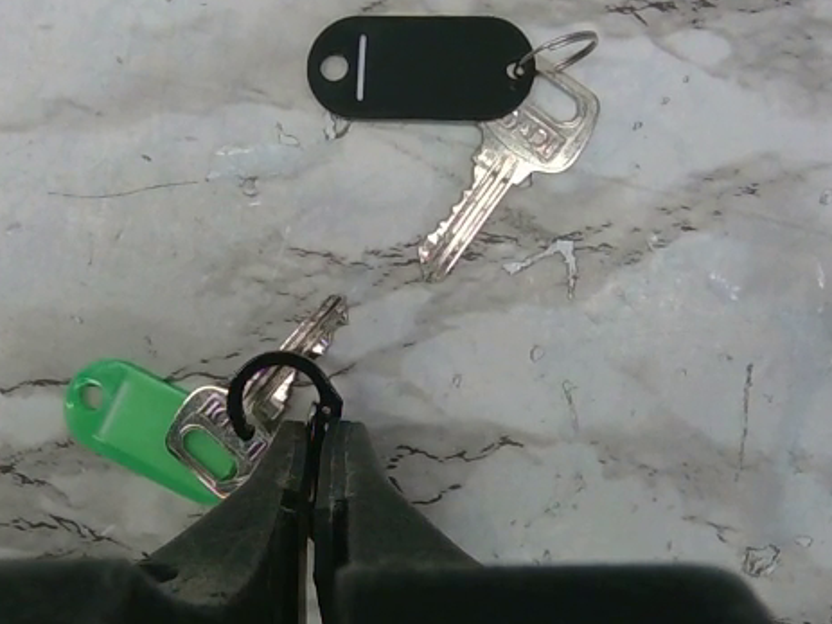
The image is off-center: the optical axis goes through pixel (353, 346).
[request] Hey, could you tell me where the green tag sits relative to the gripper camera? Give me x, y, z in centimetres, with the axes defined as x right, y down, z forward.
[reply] (-5.4, 1.4, 16.5)
